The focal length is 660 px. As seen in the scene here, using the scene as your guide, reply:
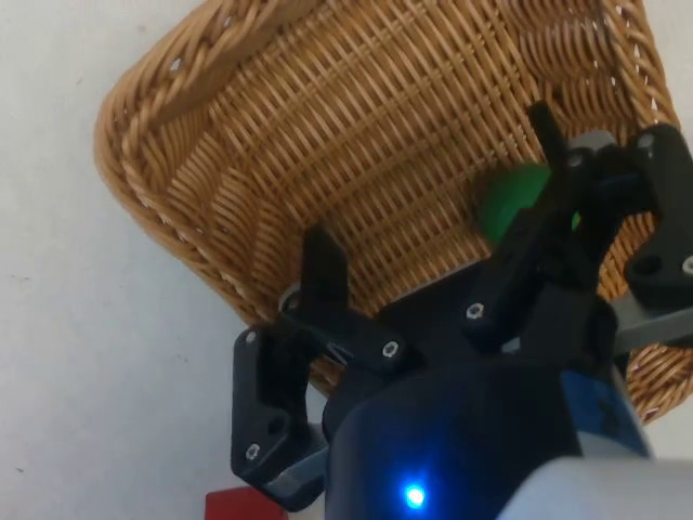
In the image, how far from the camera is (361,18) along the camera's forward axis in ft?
0.89

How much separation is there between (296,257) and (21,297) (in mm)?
142

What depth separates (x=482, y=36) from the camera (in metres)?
0.28

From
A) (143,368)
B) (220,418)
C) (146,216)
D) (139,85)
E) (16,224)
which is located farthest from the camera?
(220,418)

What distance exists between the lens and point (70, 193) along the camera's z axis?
0.30 metres

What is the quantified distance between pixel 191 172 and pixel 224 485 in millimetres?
243

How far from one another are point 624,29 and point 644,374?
17.5 centimetres

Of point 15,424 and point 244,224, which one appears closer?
point 244,224

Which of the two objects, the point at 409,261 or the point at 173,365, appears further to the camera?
the point at 173,365

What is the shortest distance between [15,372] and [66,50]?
0.18 m

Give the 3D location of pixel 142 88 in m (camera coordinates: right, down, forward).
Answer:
(-0.068, -0.060, 0.217)

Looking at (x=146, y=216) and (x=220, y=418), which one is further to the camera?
(x=220, y=418)

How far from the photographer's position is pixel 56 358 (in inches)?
13.97

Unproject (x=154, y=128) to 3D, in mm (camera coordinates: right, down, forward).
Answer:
(-70, -51, 237)

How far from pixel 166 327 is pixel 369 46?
0.597 feet

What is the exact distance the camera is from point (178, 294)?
0.34 metres

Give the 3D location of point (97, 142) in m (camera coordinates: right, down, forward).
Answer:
(-0.086, -0.044, 0.226)

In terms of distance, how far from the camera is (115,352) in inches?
14.13

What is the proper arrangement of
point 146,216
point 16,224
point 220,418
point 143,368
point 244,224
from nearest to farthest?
1. point 146,216
2. point 244,224
3. point 16,224
4. point 143,368
5. point 220,418

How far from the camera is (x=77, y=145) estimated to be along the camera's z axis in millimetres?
293

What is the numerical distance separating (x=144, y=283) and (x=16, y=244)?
0.06 meters

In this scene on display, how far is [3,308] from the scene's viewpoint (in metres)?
0.33

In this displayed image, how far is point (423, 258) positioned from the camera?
1.107 feet
